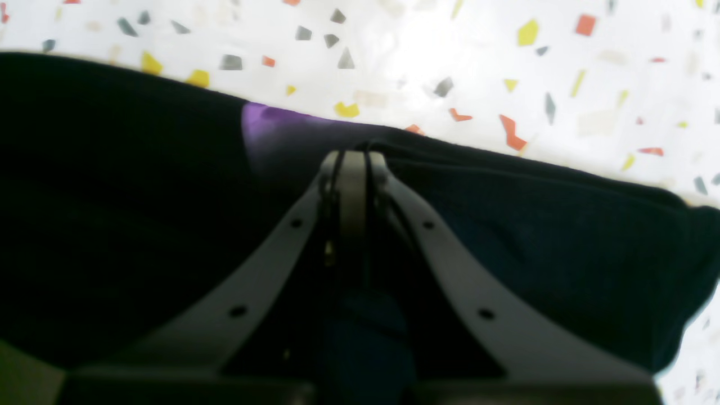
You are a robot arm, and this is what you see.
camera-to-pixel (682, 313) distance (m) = 0.151
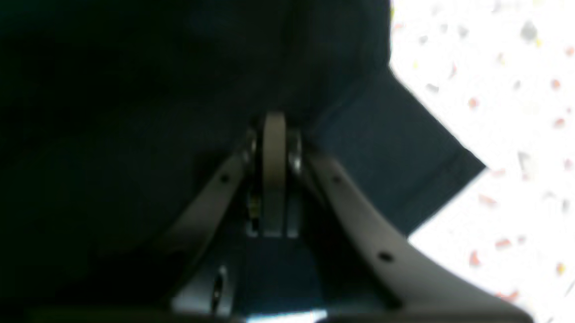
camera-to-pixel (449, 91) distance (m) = 0.161
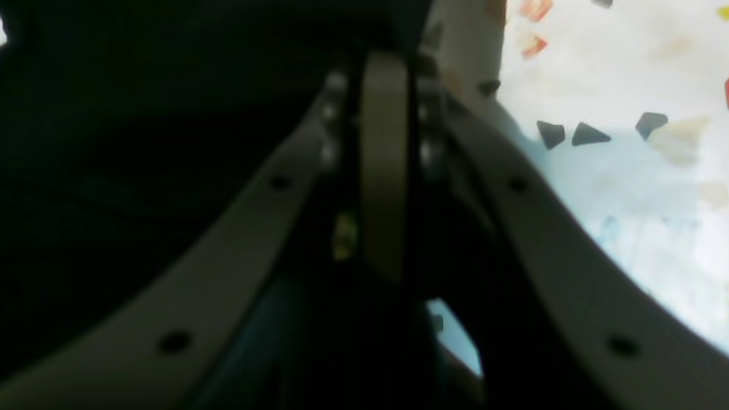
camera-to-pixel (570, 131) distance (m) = 0.156
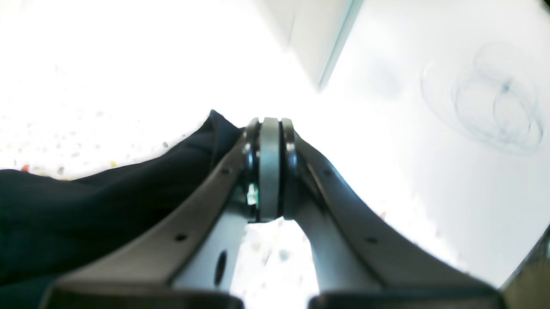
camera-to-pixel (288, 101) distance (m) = 0.388
